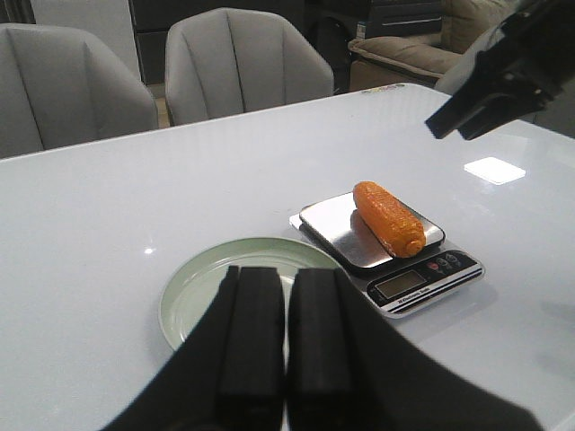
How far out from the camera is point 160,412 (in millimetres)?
64

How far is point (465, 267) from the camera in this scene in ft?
1.622

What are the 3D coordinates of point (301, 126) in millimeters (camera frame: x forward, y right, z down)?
(917, 27, -145)

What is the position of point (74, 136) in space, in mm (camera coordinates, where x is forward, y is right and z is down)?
(1068, -515, -144)

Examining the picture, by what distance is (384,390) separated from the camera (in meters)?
0.068

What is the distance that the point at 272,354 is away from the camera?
8.1 cm

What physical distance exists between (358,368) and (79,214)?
2.077ft

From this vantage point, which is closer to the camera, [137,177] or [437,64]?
[137,177]

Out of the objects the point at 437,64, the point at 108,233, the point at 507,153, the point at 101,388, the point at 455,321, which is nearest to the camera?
the point at 101,388

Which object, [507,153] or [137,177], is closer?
[137,177]

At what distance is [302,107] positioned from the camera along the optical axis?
1.012 metres

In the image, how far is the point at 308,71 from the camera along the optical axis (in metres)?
1.245

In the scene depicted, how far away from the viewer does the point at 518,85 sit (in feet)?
1.153

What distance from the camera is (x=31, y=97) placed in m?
1.024

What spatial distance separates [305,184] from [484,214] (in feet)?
0.868

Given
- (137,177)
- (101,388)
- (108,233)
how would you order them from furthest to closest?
(137,177) > (108,233) > (101,388)

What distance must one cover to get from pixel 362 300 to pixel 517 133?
0.906m

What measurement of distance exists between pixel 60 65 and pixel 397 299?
3.102 ft

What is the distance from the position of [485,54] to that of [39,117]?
1.011 meters

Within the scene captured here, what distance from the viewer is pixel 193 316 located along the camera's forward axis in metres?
0.442

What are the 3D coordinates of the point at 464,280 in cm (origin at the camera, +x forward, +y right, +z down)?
(47.7, 18.9, 9.1)

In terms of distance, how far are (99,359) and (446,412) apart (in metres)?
0.422

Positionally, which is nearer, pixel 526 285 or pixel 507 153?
pixel 526 285
